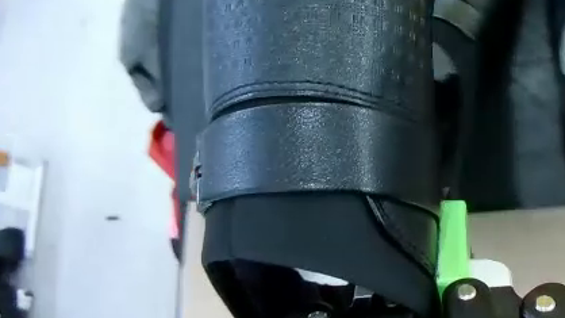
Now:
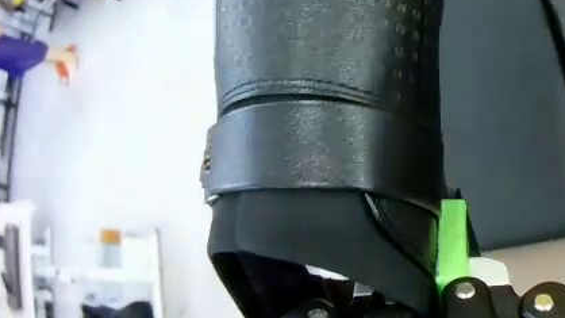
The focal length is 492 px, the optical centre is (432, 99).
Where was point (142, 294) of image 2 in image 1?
[18, 221]
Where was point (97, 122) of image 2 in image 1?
[13, 44]
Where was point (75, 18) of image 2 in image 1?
out of view
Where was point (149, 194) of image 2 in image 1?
[44, 125]
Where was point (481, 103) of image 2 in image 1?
hidden
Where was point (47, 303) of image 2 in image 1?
out of view
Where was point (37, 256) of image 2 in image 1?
out of view
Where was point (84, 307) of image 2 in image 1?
out of view
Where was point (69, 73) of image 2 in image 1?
out of view
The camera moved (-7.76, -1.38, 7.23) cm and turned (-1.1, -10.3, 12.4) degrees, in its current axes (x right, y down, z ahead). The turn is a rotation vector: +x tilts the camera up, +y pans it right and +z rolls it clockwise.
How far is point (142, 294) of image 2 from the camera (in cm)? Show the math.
In image 1: (18, 221)
Lens distortion: too large to triangulate
Estimated depth ≈ 211.0 cm
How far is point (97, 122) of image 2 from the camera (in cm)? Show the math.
In image 1: (13, 44)
Lens distortion: too large to triangulate
Estimated depth ≈ 280.6 cm
